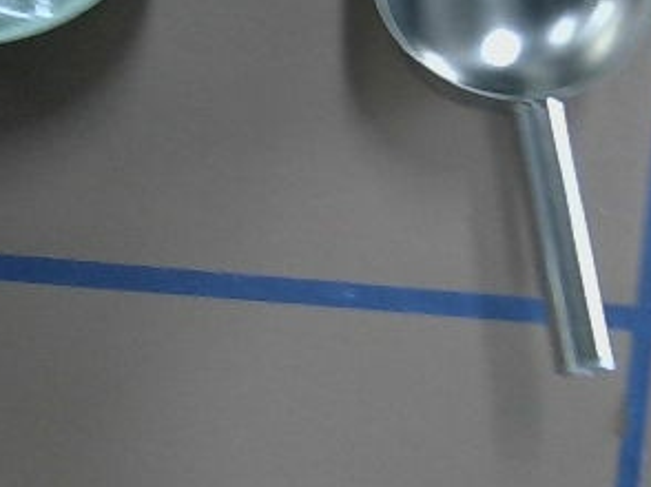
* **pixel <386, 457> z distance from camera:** 394 millimeters.
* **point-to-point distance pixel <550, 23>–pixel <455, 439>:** 160 millimeters.
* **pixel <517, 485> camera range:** 402 millimeters.
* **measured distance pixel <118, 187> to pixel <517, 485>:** 191 millimeters.
